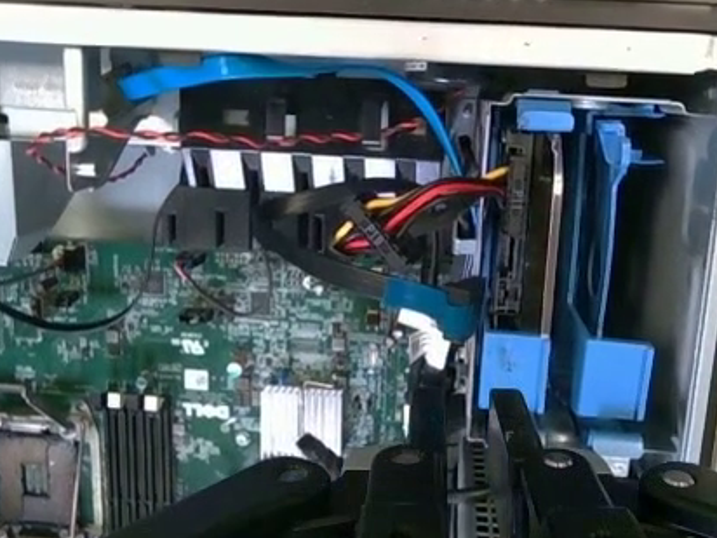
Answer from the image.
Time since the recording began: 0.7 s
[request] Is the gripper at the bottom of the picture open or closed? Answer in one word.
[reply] Open
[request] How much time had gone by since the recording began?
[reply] 0.7 s had gone by since the recording began.
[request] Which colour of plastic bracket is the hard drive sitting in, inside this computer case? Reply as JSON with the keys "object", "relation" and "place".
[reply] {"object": "hard drive", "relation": "in", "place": "blue plastic bracket"}
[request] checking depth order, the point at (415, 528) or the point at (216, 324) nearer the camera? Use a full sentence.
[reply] Of the two, the point at (415, 528) and the point at (216, 324), the one nearest the camera is the point at (415, 528).
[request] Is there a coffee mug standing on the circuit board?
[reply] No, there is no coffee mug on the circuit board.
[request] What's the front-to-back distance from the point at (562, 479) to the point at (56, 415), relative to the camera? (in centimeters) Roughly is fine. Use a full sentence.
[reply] Depth-wise, the point at (56, 415) exceeds the point at (562, 479) by 30 cm.
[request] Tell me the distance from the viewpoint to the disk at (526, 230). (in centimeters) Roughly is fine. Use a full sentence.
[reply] From where the picture was taken, the disk at (526, 230) is about 21 cm away.
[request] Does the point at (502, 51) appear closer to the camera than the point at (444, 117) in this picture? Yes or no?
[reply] Yes.
